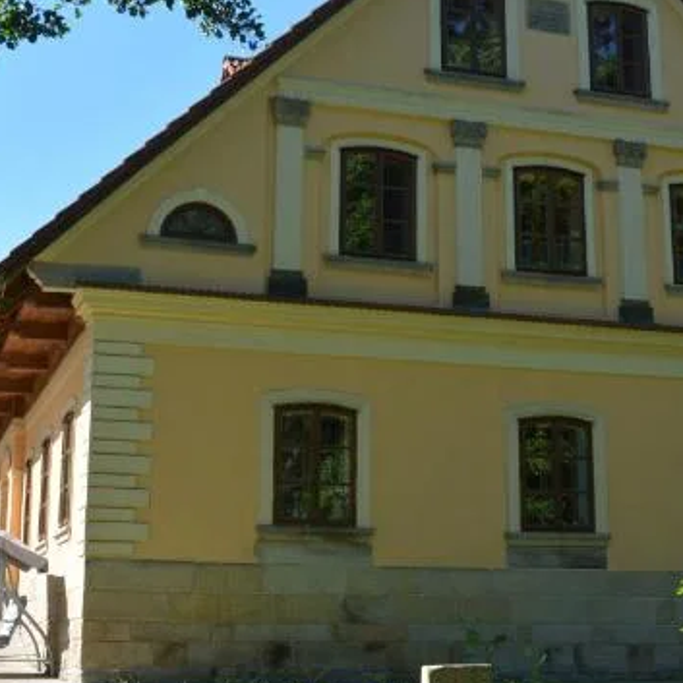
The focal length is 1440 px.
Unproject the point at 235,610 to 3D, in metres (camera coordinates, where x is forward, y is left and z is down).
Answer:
(16.64, 1.21, 3.05)

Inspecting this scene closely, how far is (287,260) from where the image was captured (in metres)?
17.5

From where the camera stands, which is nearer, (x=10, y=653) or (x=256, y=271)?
(x=256, y=271)

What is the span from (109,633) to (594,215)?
8.35 metres

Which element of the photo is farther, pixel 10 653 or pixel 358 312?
pixel 10 653

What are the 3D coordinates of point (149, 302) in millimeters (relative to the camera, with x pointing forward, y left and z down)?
(16672, 2207, -449)

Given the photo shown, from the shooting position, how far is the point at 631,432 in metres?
18.8

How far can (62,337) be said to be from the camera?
19.5 m

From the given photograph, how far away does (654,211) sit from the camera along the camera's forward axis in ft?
64.1

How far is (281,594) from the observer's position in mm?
16864

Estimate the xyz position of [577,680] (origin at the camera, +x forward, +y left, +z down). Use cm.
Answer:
(1756, -285, 408)

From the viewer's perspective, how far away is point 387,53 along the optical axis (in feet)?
60.9

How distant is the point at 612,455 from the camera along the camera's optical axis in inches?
733

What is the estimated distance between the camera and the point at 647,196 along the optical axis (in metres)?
19.5

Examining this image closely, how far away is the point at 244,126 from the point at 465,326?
370 centimetres

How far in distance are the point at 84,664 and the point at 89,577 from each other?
0.92 metres

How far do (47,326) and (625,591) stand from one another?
820cm

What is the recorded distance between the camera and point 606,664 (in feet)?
59.2

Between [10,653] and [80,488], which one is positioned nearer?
[80,488]

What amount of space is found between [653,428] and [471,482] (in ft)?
8.88

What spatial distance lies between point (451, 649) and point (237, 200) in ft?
19.6
